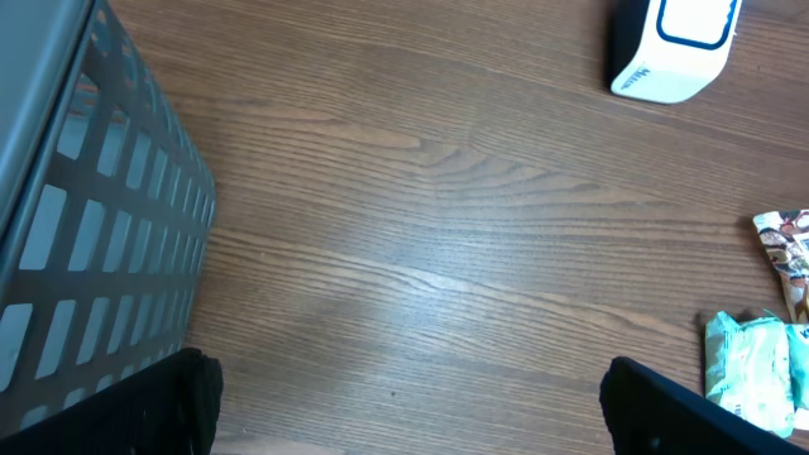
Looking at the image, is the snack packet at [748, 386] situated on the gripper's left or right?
The snack packet at [748, 386] lies to the gripper's right.
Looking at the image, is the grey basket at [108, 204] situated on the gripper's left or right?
The grey basket at [108, 204] lies to the gripper's left.
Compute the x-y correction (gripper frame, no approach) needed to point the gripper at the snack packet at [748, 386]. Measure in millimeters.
To center the snack packet at [748, 386] on the tool axis, the gripper moves 320mm to the right and 226mm down.
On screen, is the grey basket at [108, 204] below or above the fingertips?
The grey basket at [108, 204] appears above the fingertips in the picture.
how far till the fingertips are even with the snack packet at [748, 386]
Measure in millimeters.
Depth-wise, along the approach, the snack packet at [748, 386] lies in front of the fingers by 206mm.
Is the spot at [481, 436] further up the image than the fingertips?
No.
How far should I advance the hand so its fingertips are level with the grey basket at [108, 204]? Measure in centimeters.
For the fingertips to be even with the grey basket at [108, 204], the arm must advance 7.2cm.
